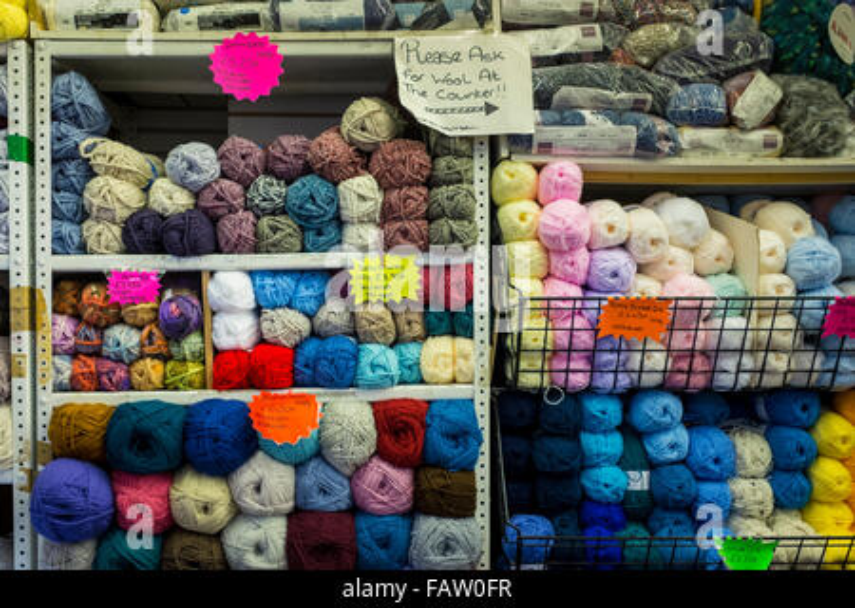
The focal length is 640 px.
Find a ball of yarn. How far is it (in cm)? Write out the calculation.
Position in the image: (71, 502)
Edges: (48, 538), (95, 466)
Span in the image = sqrt((95 - 48)^2 + (538 - 466)^2) = 86 px
True span ≈ 16.2 cm
Distance from the camera = focal length * true span / span in the image = 640 * 16.2 / 86 = 120.6 cm
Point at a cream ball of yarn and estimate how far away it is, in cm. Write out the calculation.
Position in the image: (348, 434)
Edges: (346, 475), (348, 399)
Span in the image = sqrt((348 - 346)^2 + (475 - 399)^2) = 76 px
True span ≈ 14.7 cm
Distance from the camera = focal length * true span / span in the image = 640 * 14.7 / 76 = 123.8 cm
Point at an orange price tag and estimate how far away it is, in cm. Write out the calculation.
Position in the image: (635, 318)
Edges: (597, 323), (669, 316)
Span in the image = sqrt((669 - 597)^2 + (323 - 316)^2) = 72 px
True span ≈ 14.3 cm
Distance from the camera = focal length * true span / span in the image = 640 * 14.3 / 72 = 127.1 cm
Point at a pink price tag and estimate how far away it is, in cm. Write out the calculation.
Position in the image: (247, 65)
Edges: (211, 61), (282, 71)
Span in the image = sqrt((282 - 211)^2 + (71 - 61)^2) = 72 px
True span ≈ 14.2 cm
Distance from the camera = focal length * true span / span in the image = 640 * 14.2 / 72 = 126.2 cm
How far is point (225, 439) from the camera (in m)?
1.218
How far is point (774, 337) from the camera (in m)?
1.337
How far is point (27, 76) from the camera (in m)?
1.277
